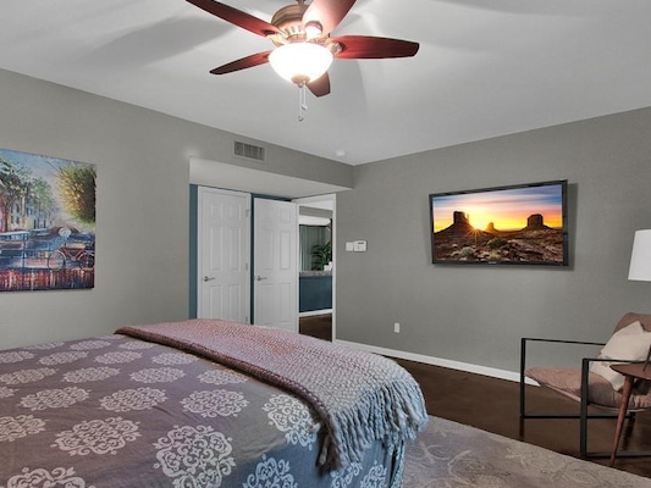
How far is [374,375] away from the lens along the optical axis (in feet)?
4.98

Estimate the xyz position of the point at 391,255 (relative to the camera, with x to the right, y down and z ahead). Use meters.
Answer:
(0.83, 0.15, 5.26)

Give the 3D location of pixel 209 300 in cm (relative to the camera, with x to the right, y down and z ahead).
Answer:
(-152, 74, 523)

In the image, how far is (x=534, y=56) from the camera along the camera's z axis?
2.73 meters

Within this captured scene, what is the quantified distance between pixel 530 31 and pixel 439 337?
10.8 ft

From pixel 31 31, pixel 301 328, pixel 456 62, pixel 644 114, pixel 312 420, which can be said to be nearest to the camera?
pixel 312 420

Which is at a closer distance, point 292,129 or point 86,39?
point 86,39

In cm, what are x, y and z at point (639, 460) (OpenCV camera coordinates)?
(192, 134, 260)

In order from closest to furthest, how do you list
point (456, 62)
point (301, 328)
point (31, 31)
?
point (31, 31) < point (456, 62) < point (301, 328)

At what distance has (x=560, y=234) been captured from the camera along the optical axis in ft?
13.1

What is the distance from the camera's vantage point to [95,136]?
3.16m

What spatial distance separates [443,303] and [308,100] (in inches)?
109

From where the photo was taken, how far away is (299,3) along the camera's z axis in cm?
198

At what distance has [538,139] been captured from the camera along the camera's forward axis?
420cm

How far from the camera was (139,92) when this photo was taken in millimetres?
3139

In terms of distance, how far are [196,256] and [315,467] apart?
4219 millimetres

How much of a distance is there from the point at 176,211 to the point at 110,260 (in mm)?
734

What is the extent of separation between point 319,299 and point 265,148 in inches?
195

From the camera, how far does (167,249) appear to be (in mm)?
3602

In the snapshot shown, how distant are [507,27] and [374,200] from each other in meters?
3.16

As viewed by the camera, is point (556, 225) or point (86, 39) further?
point (556, 225)

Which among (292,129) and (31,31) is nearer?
(31,31)

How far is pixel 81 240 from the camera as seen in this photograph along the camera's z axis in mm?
3037
